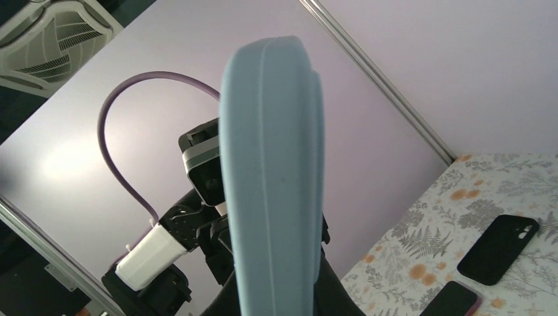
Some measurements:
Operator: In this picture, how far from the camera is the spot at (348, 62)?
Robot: 87 cm
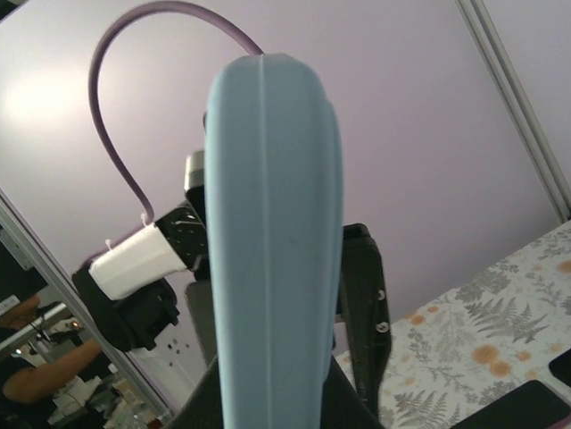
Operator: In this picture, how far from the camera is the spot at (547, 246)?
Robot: 78 cm
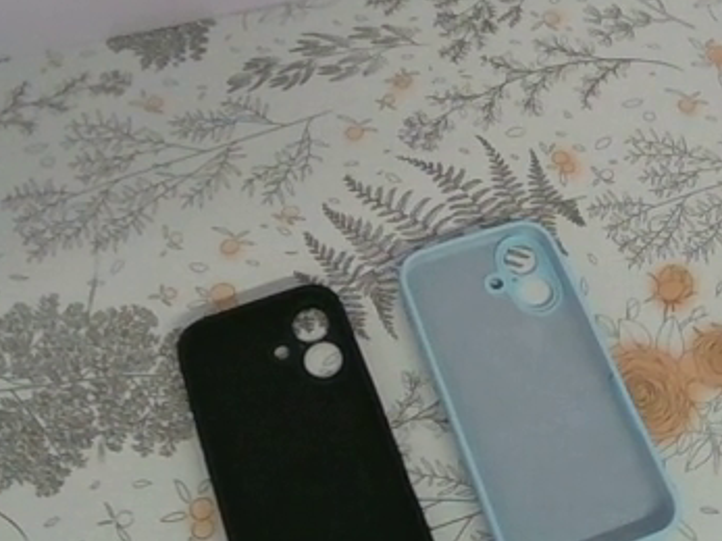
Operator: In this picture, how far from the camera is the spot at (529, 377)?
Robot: 40 cm
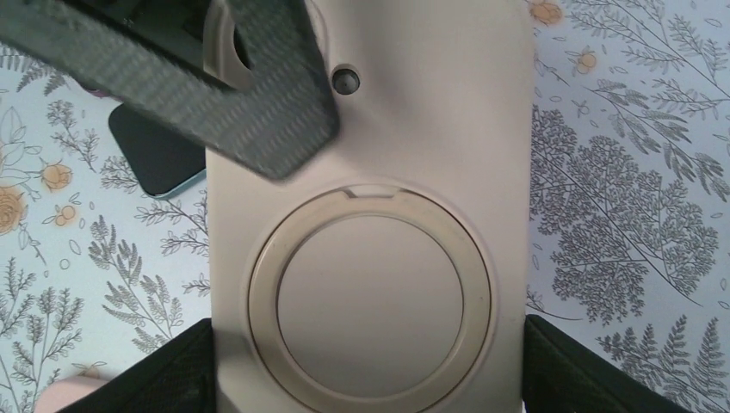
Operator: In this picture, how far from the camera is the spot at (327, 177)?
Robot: 9 cm
